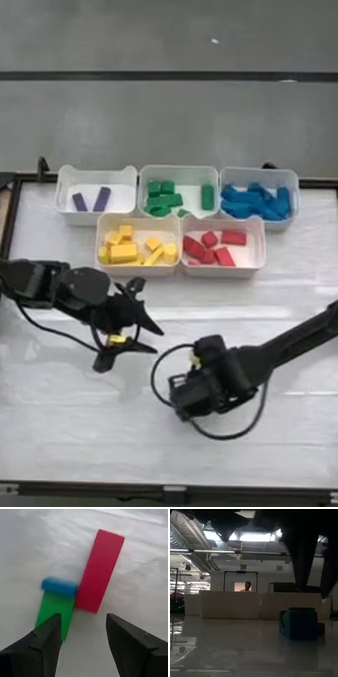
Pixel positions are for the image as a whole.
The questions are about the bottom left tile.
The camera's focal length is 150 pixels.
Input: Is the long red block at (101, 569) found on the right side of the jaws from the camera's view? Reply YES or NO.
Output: YES
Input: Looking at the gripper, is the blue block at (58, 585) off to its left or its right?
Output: left
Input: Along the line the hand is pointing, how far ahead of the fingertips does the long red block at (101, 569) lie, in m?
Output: 0.039 m
